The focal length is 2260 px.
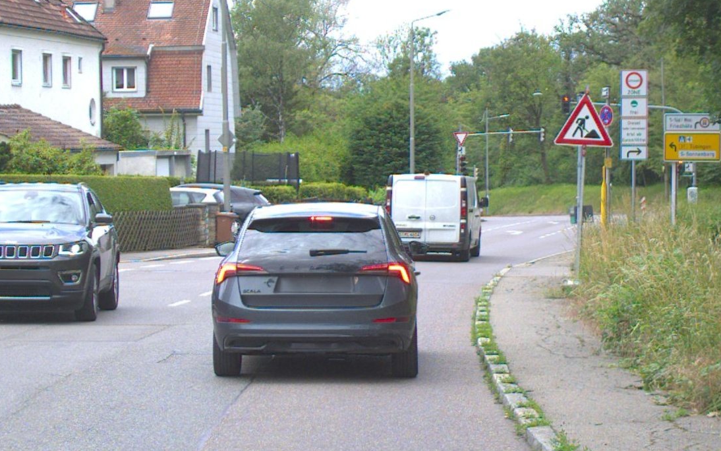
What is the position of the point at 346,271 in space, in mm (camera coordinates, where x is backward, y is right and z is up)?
(-17759, -113, -357)

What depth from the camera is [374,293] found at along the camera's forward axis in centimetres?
1785

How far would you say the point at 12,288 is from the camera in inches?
1008

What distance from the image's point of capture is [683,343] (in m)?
18.2

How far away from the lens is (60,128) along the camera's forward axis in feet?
217

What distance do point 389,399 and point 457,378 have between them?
214 centimetres

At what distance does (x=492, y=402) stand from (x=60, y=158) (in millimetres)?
43579

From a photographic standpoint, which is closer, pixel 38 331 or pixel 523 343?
pixel 523 343

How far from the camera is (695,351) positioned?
631 inches

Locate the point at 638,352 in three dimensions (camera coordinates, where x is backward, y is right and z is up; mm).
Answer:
(-19917, 2436, -1105)

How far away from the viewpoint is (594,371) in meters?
19.0

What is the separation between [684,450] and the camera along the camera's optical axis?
1312 cm

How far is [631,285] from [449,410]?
8.58 metres

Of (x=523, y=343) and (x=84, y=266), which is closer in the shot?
(x=523, y=343)

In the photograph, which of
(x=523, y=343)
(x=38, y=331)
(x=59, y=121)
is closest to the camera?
(x=523, y=343)

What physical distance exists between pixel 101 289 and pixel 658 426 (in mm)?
12646

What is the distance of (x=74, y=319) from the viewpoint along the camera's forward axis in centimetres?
2763

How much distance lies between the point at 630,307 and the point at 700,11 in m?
14.7

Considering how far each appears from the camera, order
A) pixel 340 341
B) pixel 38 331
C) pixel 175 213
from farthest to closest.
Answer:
pixel 175 213
pixel 38 331
pixel 340 341

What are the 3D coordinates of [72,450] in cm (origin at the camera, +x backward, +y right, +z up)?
(-1374, -176, -136)

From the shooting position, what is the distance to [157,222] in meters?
53.5

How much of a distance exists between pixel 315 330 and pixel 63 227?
939 centimetres

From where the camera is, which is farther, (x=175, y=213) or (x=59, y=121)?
(x=59, y=121)
